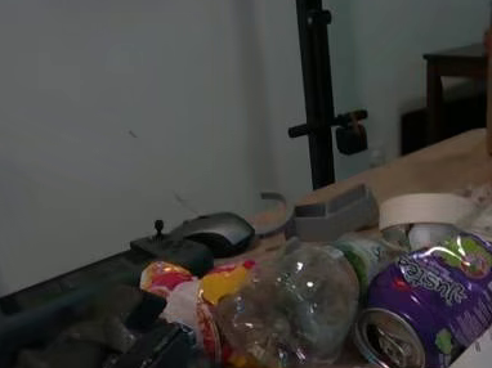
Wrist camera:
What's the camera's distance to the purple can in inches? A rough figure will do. Approximately 12 in
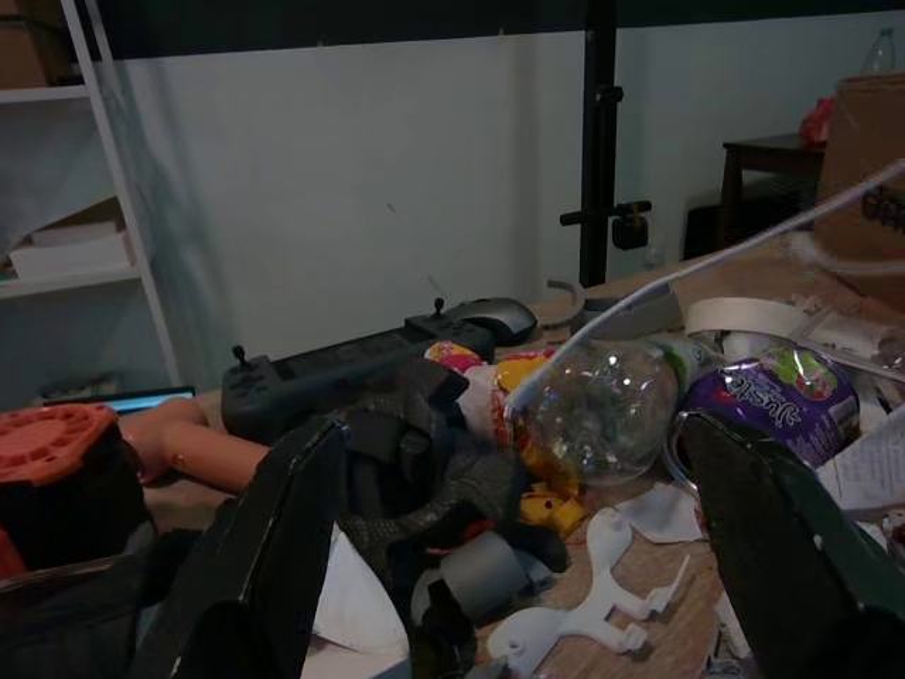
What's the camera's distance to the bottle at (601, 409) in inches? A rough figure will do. Approximately 11 in
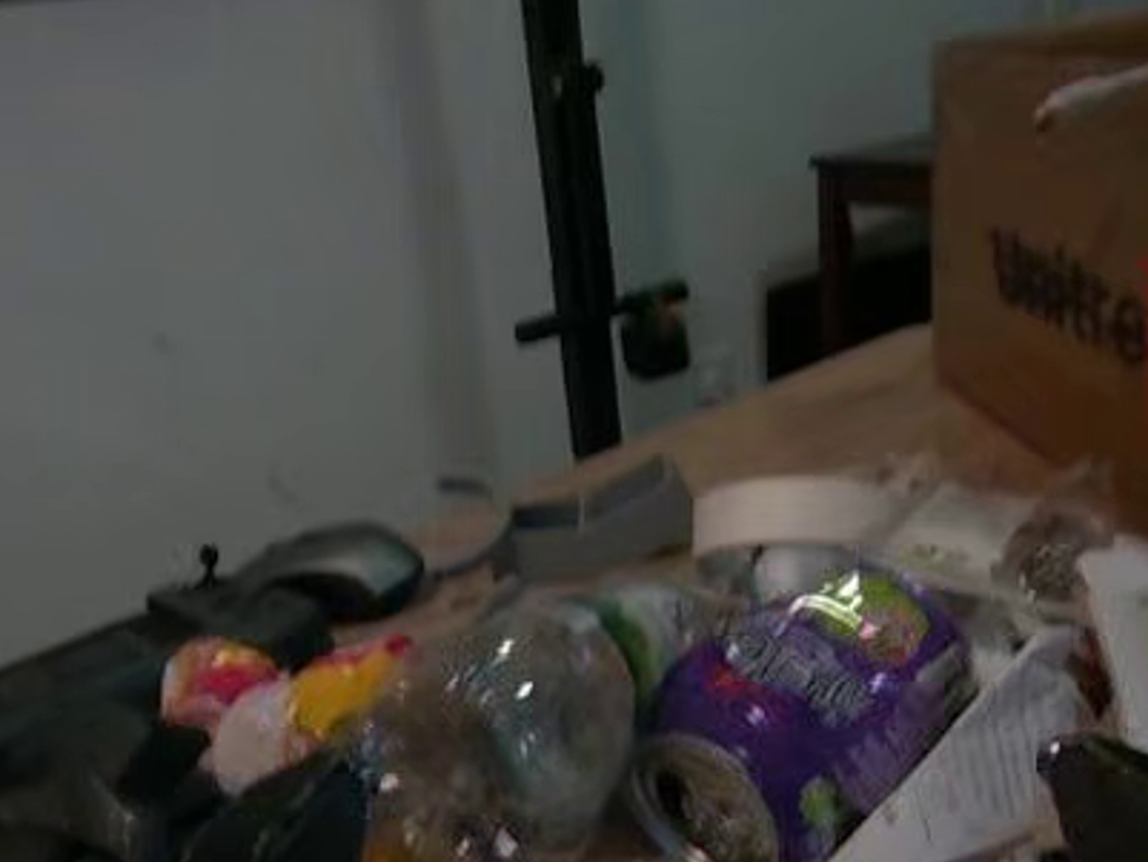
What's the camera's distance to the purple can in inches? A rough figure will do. Approximately 12 in
